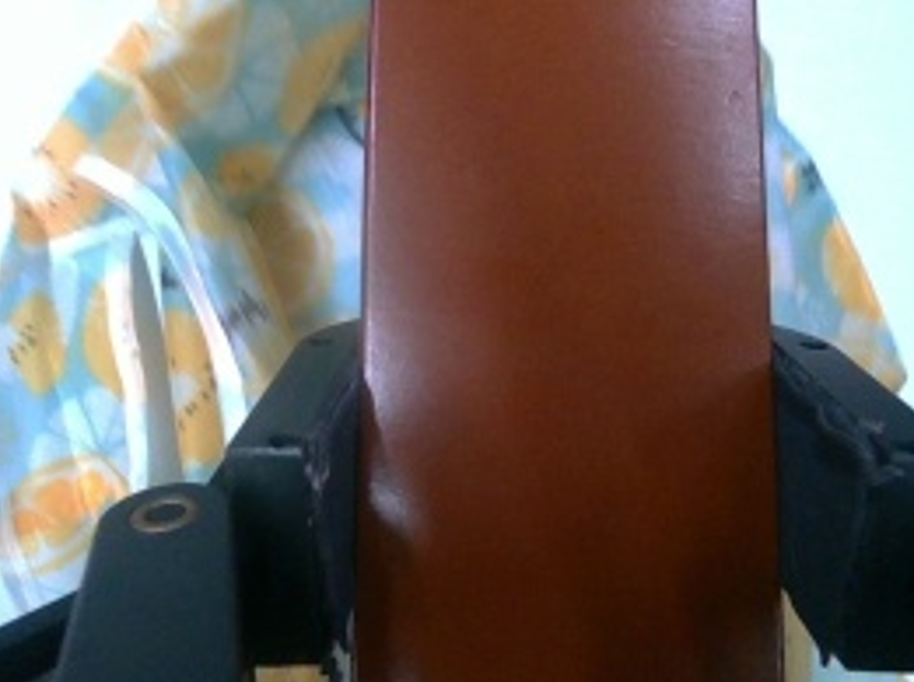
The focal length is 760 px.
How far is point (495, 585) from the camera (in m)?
0.074
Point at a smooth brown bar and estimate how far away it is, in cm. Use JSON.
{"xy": [558, 278], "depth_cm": 7.9}
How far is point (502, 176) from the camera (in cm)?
8.1
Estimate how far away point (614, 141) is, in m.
0.081
